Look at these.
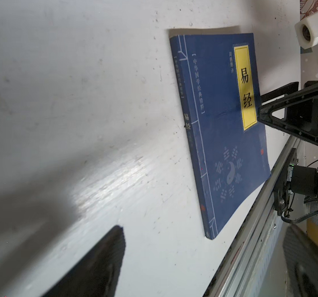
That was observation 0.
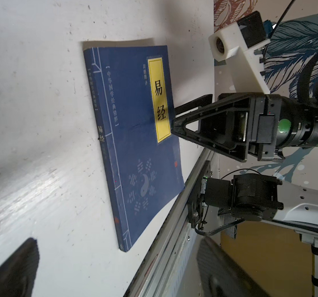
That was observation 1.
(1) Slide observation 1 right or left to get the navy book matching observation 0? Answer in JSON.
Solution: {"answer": "right"}
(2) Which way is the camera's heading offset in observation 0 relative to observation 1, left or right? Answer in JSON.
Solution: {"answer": "left"}
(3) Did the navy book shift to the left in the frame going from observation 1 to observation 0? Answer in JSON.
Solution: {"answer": "no"}
